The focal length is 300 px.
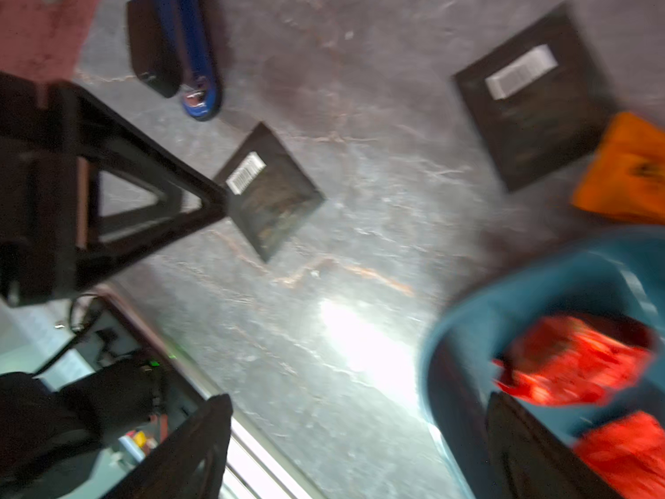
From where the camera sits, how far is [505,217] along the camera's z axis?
0.683ft

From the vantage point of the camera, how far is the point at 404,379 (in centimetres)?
24.3

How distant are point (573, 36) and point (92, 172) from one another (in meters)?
0.286

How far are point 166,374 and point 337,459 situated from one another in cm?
18.8

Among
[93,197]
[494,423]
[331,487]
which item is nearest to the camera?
[494,423]

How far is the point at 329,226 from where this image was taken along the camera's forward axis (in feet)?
0.834

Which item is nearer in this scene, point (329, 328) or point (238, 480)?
point (329, 328)

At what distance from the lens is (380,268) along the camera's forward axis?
0.795 feet

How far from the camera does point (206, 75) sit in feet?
0.885

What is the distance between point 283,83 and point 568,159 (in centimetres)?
22.7

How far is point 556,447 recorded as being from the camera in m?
0.068

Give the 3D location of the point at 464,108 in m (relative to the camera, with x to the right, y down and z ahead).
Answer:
(0.098, -0.097, 0.211)

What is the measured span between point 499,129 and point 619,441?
0.663 ft

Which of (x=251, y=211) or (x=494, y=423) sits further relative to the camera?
(x=251, y=211)

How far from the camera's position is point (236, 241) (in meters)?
0.286

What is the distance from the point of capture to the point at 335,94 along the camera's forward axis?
0.800ft

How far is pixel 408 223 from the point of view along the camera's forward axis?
0.232 meters

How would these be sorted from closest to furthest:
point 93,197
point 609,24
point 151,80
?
point 93,197 < point 609,24 < point 151,80

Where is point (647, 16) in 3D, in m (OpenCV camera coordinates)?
(0.200, -0.138, 0.171)

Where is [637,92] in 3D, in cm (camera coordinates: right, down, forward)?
(19.7, -9.4, 17.6)

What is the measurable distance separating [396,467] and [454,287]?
0.152 m

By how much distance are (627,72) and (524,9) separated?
7.7cm
